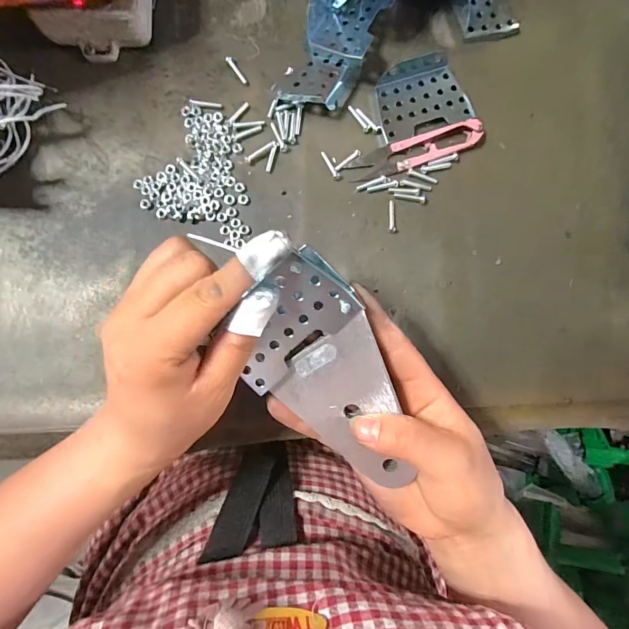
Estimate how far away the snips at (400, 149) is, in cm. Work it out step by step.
Endpoints: (351, 180), (484, 136)
Physical size ≈ 10.3 cm
Size in the image = sqrt((484 - 351)^2 + (180 - 136)^2) = 140 px
Focal length ≈ 380 px
Depth = focal length * physical size / size in the image = 380 * 10.3 / 140 = 28.0 cm
